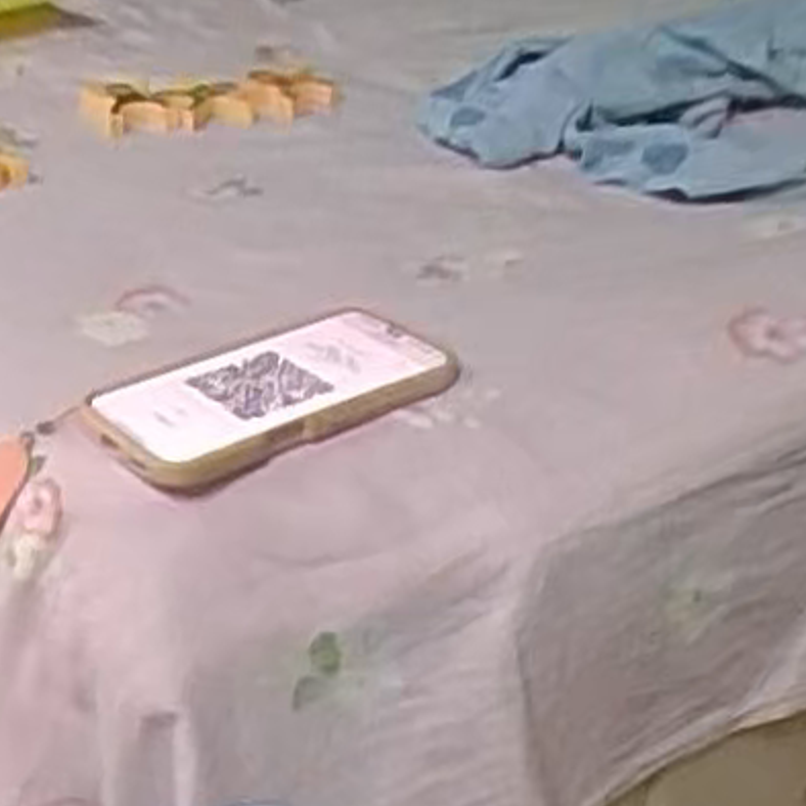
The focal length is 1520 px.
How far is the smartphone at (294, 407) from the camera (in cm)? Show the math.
Opposite edges: (117, 457), (441, 345)
Actual span across the line of sight: about 14.8 cm
Span in the image = sqrt((441 - 117)^2 + (457 - 345)^2) = 343 px
Distance = focal length * actual span / span in the image = 1520 * 14.8 / 343 = 65.6 cm
